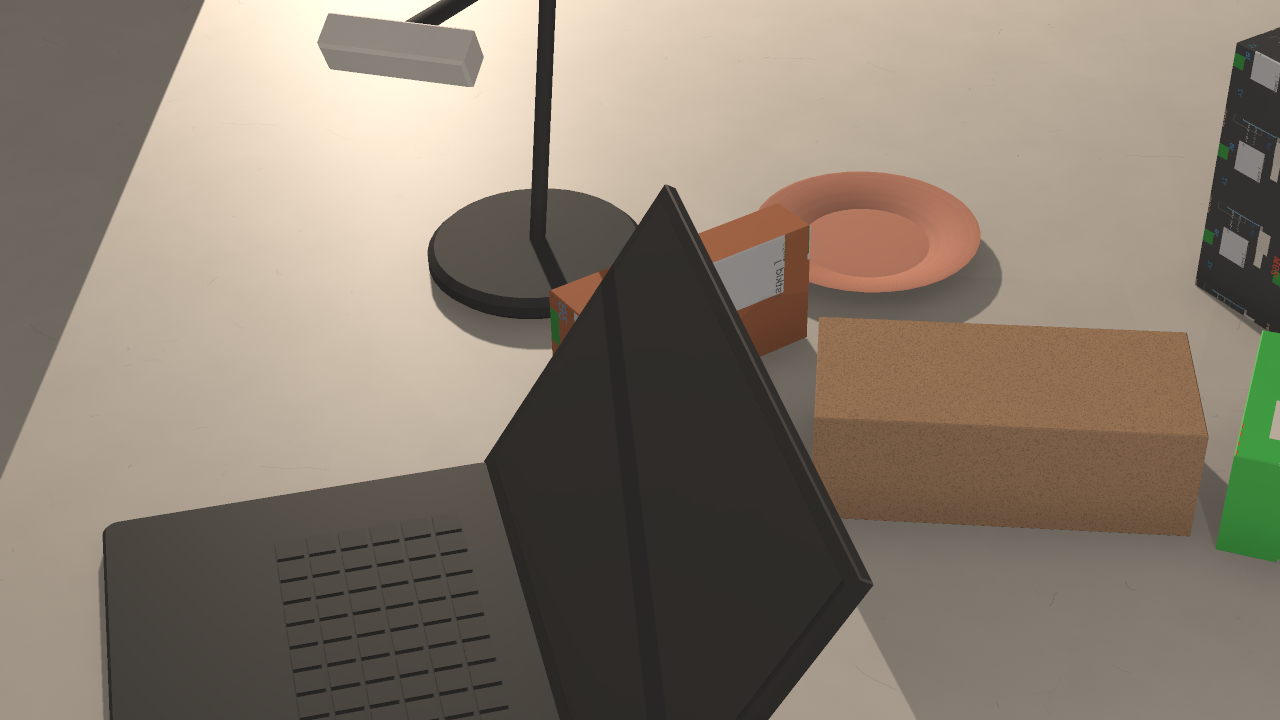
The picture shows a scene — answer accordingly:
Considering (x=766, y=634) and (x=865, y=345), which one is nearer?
(x=766, y=634)

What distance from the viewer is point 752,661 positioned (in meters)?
0.951

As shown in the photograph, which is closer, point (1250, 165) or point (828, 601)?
point (828, 601)

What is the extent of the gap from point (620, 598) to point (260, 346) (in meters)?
0.431

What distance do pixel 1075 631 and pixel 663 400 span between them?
276mm

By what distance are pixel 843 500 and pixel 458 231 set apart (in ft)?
1.319

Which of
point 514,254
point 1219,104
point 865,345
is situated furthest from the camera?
point 1219,104

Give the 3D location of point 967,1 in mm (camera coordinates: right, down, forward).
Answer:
(295, -322, 1811)

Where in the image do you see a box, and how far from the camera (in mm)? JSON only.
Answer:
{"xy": [1009, 425], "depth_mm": 1182}

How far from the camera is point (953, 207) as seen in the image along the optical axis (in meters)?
1.500

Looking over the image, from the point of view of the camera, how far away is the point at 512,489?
1.221 metres

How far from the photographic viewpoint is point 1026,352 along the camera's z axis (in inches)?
48.84

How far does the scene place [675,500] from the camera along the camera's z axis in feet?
3.467

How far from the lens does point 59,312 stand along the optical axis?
1432mm

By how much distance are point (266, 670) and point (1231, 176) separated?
0.722 m

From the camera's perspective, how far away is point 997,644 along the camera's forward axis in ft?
3.753

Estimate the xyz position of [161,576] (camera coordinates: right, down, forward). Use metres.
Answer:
(-0.282, 0.127, 1.185)

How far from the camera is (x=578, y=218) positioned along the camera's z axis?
1.489m
